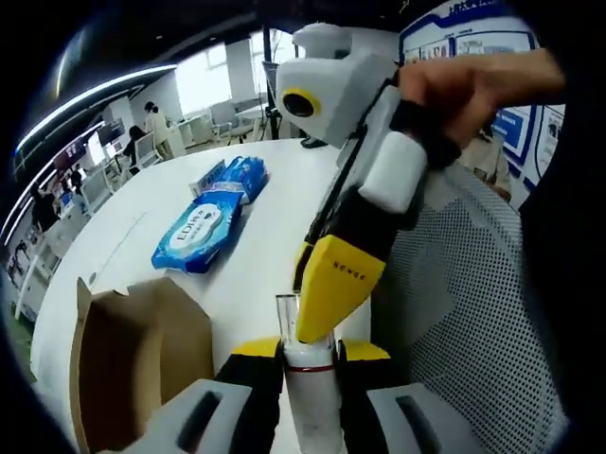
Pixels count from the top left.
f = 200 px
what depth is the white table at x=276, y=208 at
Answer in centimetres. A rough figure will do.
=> 36 centimetres.
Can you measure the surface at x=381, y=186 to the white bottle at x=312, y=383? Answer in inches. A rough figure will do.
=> Somewhere around 4 inches.
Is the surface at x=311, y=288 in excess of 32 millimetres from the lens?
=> Yes
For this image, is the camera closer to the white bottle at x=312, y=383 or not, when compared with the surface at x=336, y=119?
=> Yes
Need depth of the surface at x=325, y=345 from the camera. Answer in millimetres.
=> It's 96 millimetres away.
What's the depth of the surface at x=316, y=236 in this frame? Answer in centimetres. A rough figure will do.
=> About 13 centimetres.
